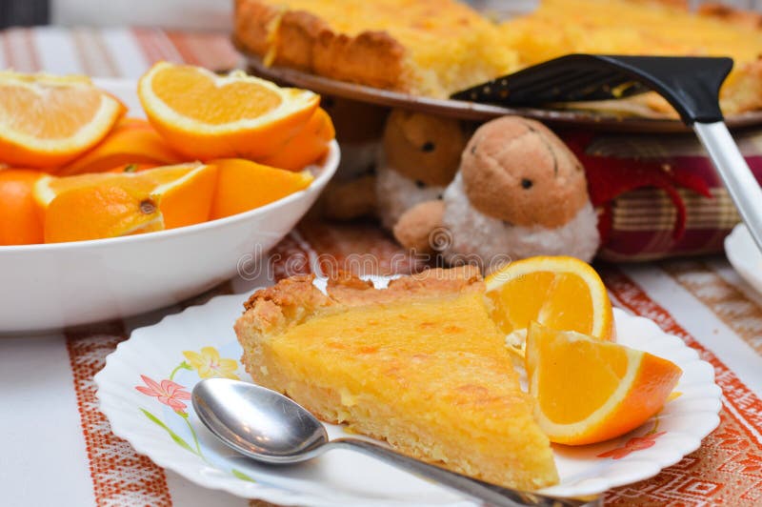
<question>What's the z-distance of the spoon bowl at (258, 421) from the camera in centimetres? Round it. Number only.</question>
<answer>39</answer>
